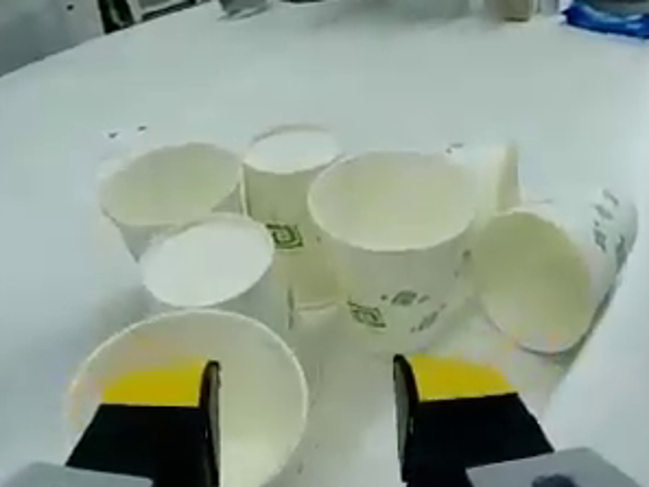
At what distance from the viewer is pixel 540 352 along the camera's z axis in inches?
8.51

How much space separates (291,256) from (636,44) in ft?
2.16

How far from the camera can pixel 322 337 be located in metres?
0.24

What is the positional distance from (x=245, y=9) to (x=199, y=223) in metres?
0.83

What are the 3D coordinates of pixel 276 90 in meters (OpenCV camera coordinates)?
(-0.055, -0.175, 0.510)

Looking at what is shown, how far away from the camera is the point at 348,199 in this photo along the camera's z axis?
194 mm

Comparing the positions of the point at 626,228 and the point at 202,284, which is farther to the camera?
the point at 626,228

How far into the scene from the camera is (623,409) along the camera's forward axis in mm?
180

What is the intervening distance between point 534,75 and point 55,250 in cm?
53.0

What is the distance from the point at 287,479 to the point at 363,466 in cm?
7.7

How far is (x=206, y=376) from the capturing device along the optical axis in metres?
0.10

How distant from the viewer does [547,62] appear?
514 mm

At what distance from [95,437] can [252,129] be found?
15.41 inches

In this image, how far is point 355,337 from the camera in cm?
23.9

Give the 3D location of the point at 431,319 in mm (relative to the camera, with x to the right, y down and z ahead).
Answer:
(49, 37, 210)

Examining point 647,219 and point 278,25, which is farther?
point 278,25

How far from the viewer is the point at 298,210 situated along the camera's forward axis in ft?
0.72

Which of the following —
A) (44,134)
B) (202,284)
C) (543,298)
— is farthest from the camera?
(44,134)

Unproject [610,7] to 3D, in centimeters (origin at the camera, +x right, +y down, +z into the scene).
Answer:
(47.7, -35.1, 57.3)

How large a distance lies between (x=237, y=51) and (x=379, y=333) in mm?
580

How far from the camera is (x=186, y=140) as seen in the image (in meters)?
0.43

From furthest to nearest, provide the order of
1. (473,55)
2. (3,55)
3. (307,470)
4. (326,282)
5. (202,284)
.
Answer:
(3,55)
(473,55)
(326,282)
(307,470)
(202,284)

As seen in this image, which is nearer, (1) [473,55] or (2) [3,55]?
(1) [473,55]
